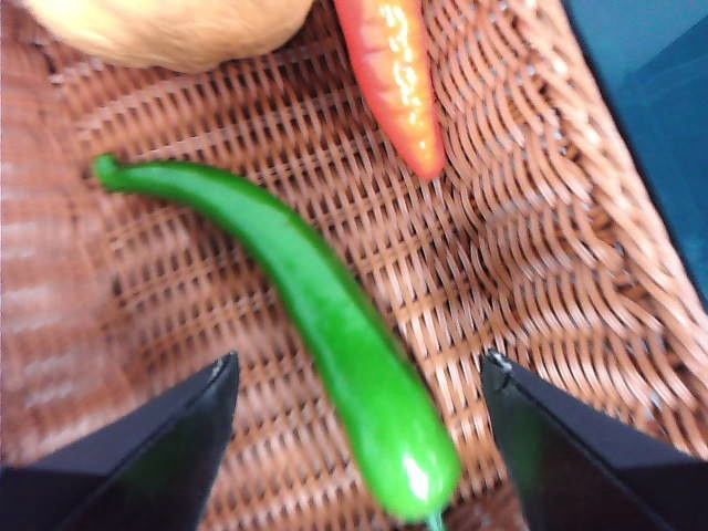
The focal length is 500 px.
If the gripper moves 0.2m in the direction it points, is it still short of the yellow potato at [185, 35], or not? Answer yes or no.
no

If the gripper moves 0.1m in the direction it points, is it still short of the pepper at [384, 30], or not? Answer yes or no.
no

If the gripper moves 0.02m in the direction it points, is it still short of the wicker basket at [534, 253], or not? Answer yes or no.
yes

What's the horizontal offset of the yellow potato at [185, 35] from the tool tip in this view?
For the yellow potato at [185, 35]: 5.8cm left.

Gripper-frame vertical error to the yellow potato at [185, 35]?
The gripper should go 8.4cm up.

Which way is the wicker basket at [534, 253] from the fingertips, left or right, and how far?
Roughly 5.9cm right for the wicker basket at [534, 253].

